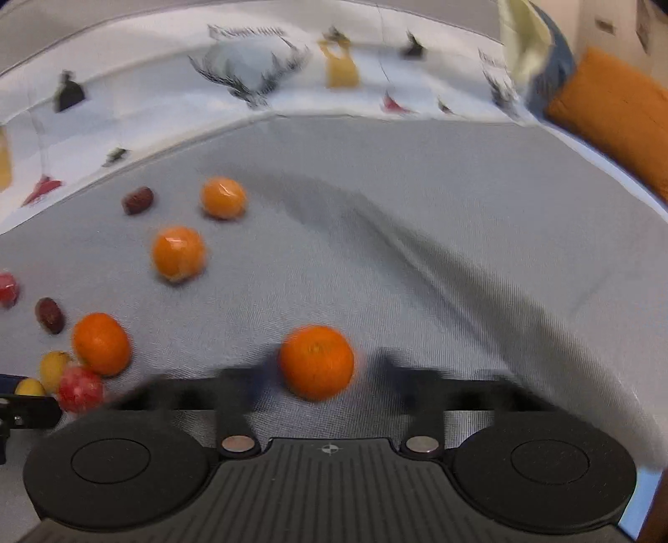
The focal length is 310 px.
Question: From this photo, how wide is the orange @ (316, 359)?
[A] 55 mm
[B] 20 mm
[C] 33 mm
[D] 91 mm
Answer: C

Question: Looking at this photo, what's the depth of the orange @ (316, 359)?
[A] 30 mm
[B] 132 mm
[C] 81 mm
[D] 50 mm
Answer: B

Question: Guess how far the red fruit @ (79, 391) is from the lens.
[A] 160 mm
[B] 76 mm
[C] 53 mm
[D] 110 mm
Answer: D

